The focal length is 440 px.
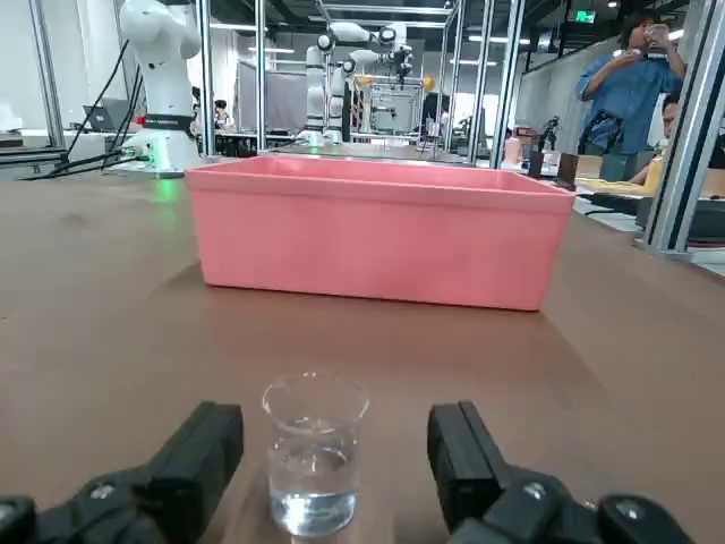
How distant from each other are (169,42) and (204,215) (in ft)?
2.84

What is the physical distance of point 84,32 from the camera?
462.8 cm

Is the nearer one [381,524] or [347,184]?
[381,524]

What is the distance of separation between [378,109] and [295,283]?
5.47 meters

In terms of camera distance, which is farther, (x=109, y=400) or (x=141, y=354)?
(x=141, y=354)

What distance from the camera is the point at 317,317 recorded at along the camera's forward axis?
341 mm

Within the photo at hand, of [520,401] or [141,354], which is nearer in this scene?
[520,401]

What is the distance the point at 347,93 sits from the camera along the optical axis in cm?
401.3

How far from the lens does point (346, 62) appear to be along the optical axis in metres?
3.69

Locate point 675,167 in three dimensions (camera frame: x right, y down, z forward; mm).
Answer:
(419, -148, 588)

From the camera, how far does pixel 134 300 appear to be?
1.152 feet

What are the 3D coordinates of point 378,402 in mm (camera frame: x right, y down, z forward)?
(7, 69, 238)

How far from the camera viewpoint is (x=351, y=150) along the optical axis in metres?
2.92

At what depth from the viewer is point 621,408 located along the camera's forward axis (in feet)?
0.81

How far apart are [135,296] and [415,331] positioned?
23.0 centimetres

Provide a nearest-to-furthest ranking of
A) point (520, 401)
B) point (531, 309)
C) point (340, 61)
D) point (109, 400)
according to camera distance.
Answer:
point (109, 400) < point (520, 401) < point (531, 309) < point (340, 61)

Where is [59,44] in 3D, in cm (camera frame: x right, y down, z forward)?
(-312.6, -236.4, 443.4)

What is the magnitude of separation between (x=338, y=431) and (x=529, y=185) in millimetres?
387

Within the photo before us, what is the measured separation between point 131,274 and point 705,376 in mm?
466

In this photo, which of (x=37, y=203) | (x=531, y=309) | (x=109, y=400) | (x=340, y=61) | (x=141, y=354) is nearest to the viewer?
(x=109, y=400)

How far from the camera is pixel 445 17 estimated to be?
13.389 feet

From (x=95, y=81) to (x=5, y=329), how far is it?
18.836ft

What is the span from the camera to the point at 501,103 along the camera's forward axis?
165.6 cm
